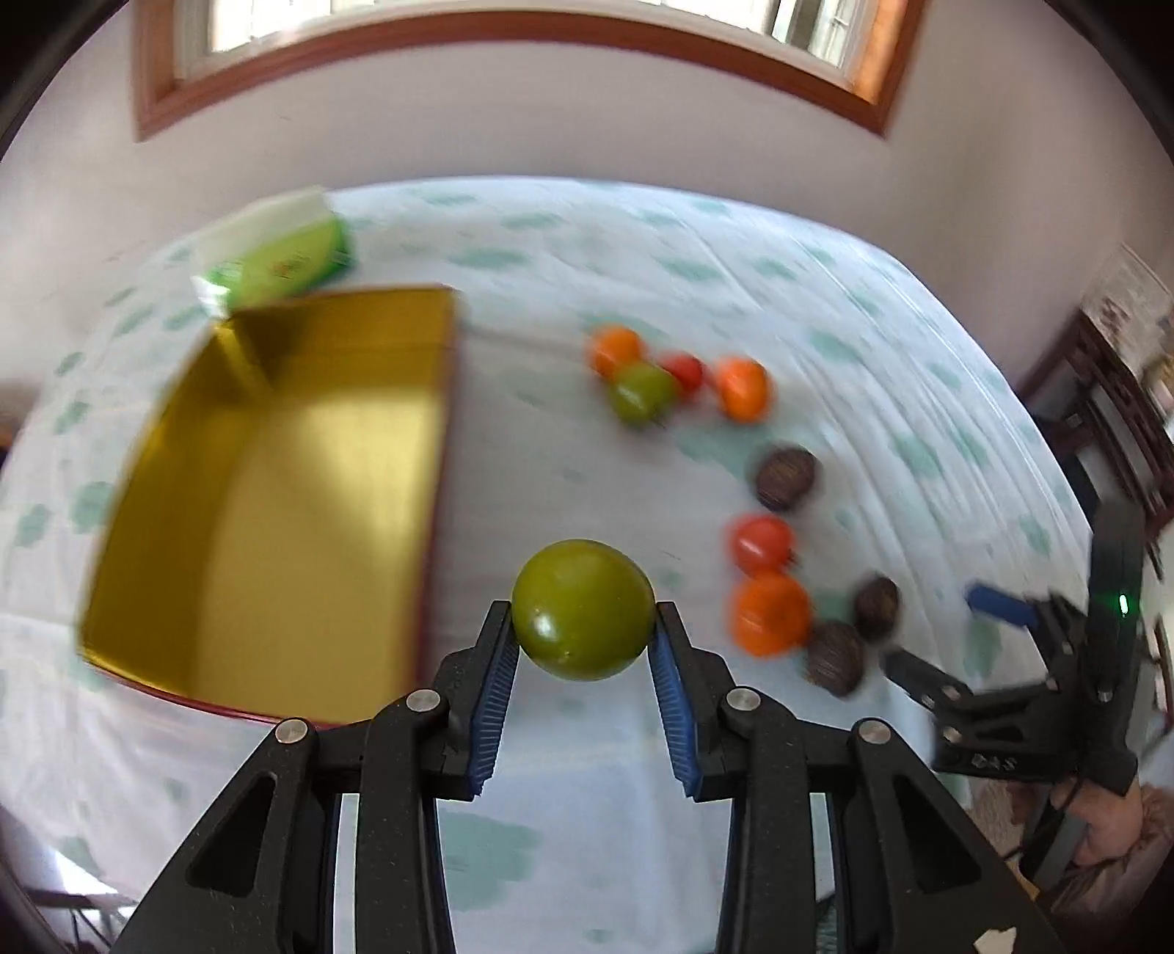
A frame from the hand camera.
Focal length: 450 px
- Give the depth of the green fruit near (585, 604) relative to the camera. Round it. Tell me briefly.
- About 4 inches from the camera.
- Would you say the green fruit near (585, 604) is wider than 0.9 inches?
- yes
